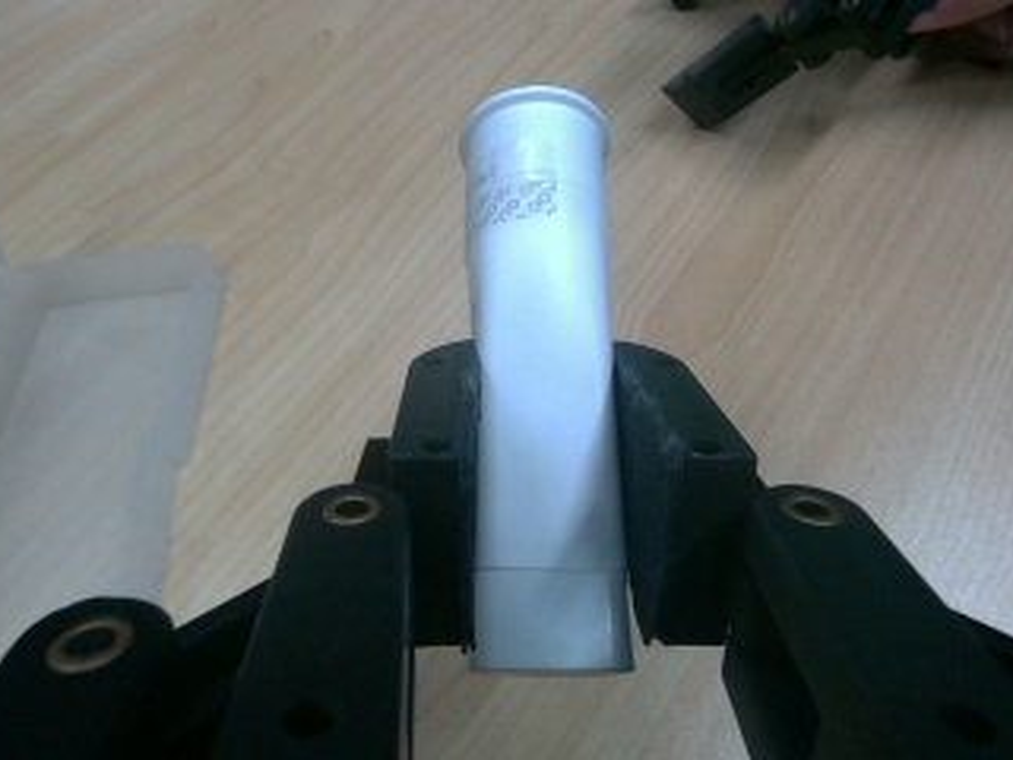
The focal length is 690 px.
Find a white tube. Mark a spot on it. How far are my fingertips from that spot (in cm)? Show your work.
Where the fingertips would meet: pixel (536, 426), depth: about 11.4 cm
White tube: pixel (549, 562), depth: about 8.9 cm
Forward = object depth - fingertip depth = 8.9 - 11.4 = -2.5 cm
Right of the fingertips: about 0.0 cm
Down from the fingertips: about 1.6 cm
Total distance = sqrt(forward^2 + right^2 + down^2) = sqrt((-2.5)^2 + 0.0^2 + 1.6^2) = 3.0 cm
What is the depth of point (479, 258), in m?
0.113
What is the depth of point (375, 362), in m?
0.218
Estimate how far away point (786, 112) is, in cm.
25.8
